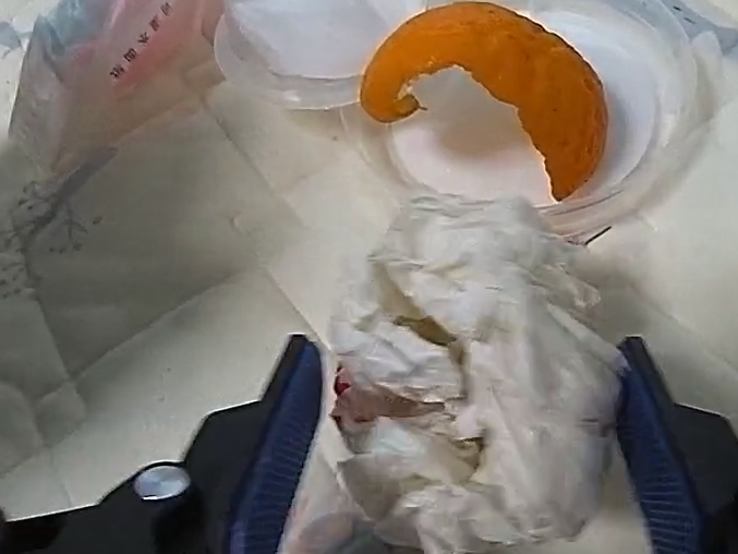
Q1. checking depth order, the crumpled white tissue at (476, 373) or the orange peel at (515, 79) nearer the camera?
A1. the crumpled white tissue

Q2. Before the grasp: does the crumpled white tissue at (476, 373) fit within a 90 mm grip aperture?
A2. yes

